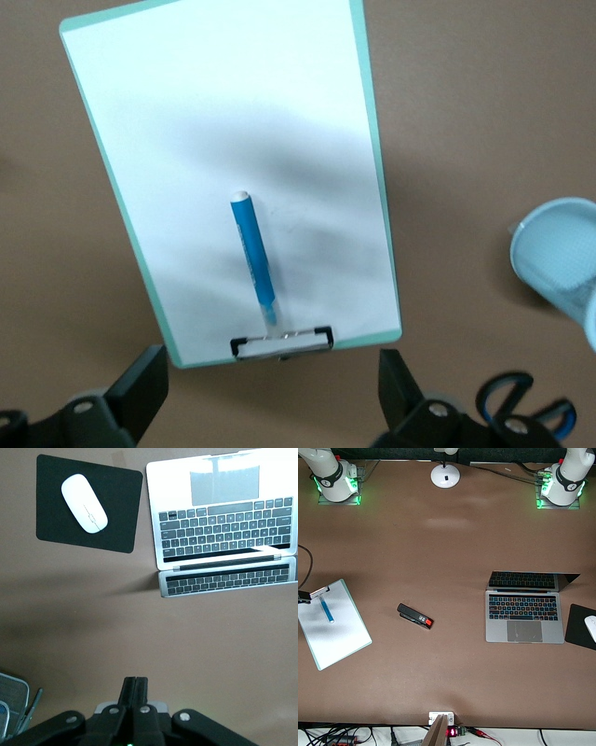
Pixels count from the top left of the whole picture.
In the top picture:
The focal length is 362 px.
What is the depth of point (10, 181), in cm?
30.5
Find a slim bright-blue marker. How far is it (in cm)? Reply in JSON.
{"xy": [254, 256], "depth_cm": 29.8}
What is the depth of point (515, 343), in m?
0.329
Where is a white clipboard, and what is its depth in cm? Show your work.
Pixel: (187, 111)
Endpoints: (114, 192), (381, 159)
Size in pixels = sqrt((381 - 114)^2 + (192 - 159)^2) = 269 px
Actual size: about 22.3 cm
Distance from the camera = focal length * actual size / size in pixels = 362 * 22.3 / 269 = 30.0 cm
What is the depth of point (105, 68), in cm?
27.3
